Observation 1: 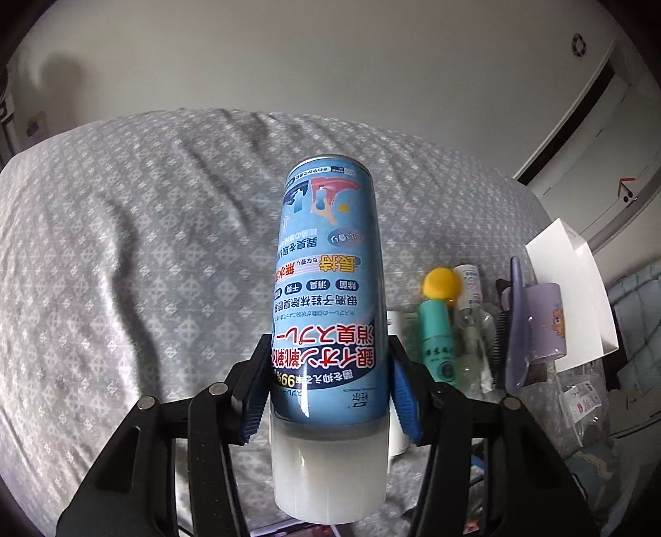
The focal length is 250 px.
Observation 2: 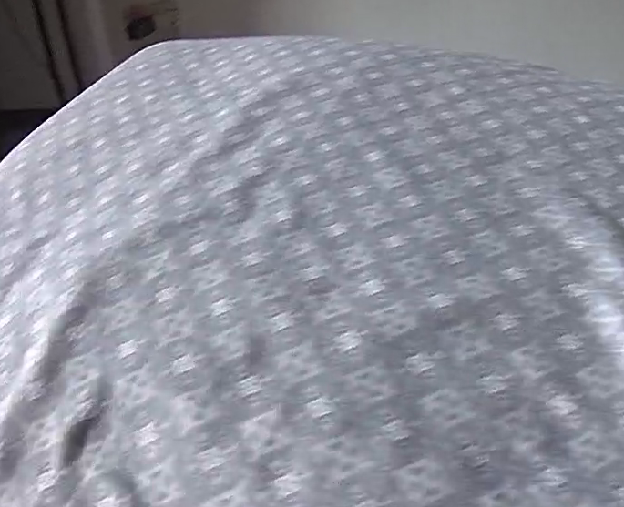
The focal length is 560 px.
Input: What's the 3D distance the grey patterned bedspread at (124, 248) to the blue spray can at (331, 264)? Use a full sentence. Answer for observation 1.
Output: Measured point to point, the grey patterned bedspread at (124, 248) and the blue spray can at (331, 264) are 237 millimetres apart.
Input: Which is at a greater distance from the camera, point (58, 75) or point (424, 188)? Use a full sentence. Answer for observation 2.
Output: Between point (58, 75) and point (424, 188), the object deeper in the scene is point (58, 75).
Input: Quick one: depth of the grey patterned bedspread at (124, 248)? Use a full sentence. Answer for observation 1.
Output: The camera is separated from the grey patterned bedspread at (124, 248) by 205 millimetres.
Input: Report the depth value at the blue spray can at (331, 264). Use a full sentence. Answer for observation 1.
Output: From the lens, the blue spray can at (331, 264) is about 104 millimetres away.
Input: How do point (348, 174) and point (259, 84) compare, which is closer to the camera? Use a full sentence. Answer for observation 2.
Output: Depth-wise, of point (348, 174) and point (259, 84), the nearer is point (348, 174).
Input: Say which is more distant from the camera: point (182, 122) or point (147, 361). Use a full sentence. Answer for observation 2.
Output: Comparing point (147, 361) and point (182, 122), the more distant object is point (182, 122).
